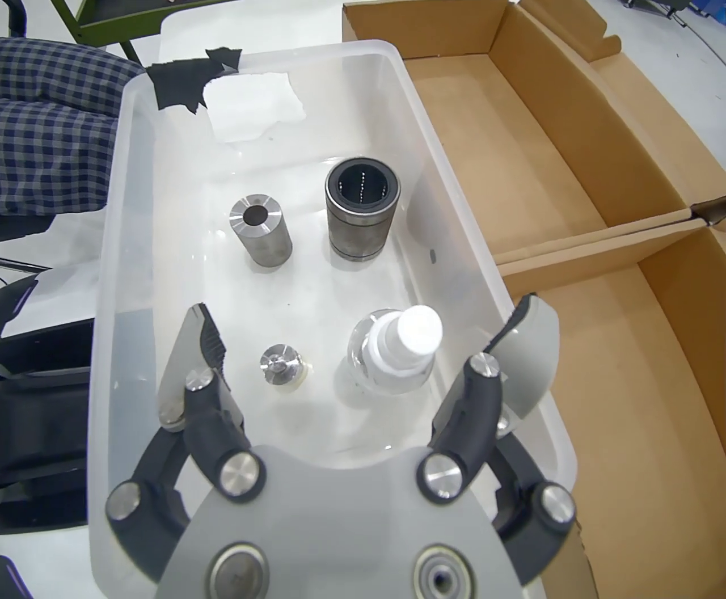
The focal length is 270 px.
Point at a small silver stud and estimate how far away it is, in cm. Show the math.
Location: (281, 362)
Edge pixels: (266, 380), (299, 354)
Size in the image = sqrt((299 - 266)**2 + (380 - 354)**2) = 42 px
Actual size ~ 2.4 cm
Depth = focal length * actual size / size in the image = 270 * 2.4 / 42 = 15.4 cm
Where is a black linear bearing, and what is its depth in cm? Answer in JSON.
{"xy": [362, 207], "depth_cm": 17.6}
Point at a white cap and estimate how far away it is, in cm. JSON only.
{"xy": [402, 351], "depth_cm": 8.3}
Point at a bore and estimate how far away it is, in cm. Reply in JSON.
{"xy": [256, 215], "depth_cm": 19.9}
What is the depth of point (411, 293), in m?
0.232
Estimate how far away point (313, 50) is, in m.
0.189
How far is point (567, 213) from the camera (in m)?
0.262
